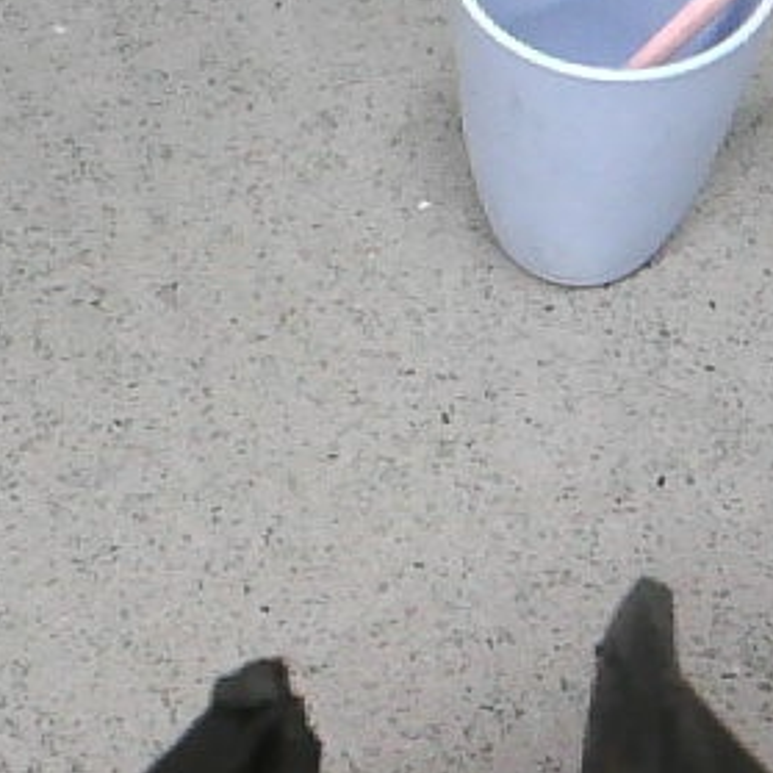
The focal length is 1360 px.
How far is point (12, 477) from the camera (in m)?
0.37
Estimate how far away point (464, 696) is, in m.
0.34
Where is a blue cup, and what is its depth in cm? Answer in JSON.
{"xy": [594, 109], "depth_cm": 30.7}
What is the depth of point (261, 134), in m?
0.42
